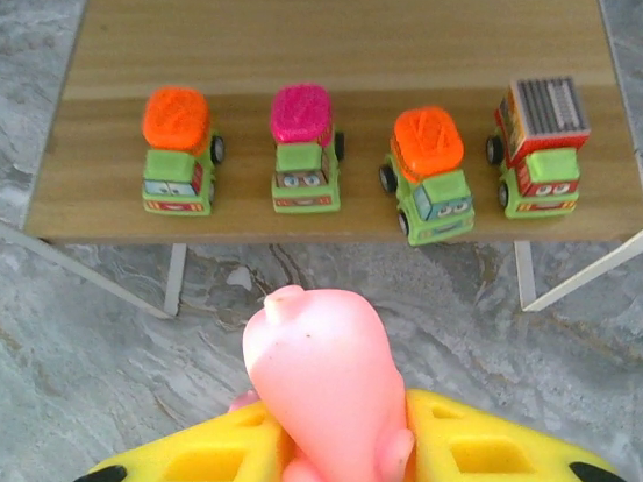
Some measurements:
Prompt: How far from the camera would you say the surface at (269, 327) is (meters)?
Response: It's 0.076 m away.

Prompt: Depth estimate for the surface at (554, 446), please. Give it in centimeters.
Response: I'd estimate 6.7 cm.

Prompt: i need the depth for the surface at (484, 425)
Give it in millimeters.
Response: I'd estimate 73 mm.

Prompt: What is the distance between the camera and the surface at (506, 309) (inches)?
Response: It's 13.5 in away.

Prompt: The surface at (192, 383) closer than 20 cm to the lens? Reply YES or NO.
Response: NO

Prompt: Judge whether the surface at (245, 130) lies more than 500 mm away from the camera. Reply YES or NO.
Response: NO

